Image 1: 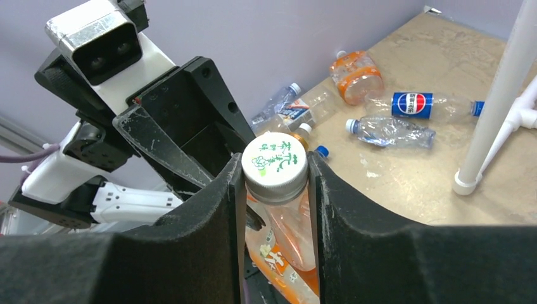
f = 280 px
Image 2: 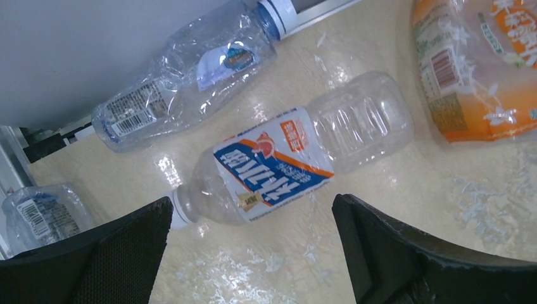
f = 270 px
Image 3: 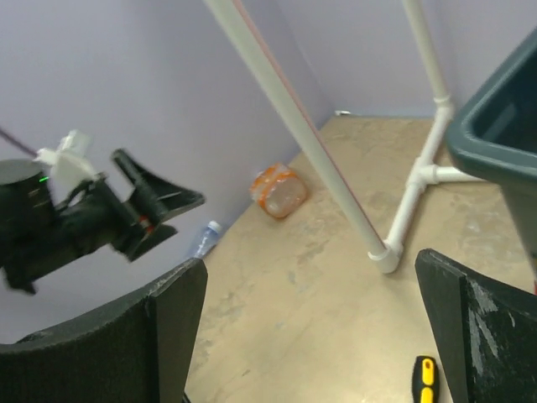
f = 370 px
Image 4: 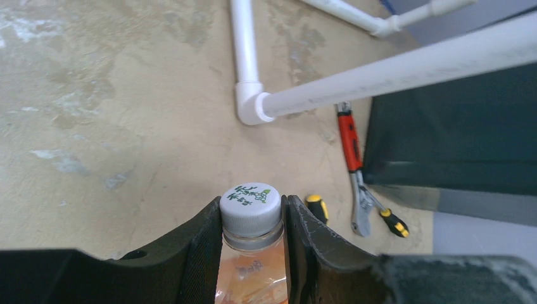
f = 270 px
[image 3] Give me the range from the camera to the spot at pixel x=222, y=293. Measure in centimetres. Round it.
81 cm

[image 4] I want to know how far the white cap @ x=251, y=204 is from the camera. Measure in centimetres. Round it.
13 cm

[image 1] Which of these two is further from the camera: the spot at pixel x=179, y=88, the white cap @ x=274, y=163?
The spot at pixel x=179, y=88

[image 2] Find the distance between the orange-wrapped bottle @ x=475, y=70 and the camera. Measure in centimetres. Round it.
19 cm

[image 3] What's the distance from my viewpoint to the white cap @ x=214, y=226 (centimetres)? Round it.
89 cm

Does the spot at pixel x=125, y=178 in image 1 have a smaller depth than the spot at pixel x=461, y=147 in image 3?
No

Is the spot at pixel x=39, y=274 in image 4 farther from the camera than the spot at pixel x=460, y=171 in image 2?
No

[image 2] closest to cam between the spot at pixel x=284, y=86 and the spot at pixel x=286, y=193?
The spot at pixel x=286, y=193

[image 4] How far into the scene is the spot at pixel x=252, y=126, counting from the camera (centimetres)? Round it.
35 cm

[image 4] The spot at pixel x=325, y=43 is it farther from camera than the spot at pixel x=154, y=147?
Yes

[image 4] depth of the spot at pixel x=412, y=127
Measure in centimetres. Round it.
46 cm

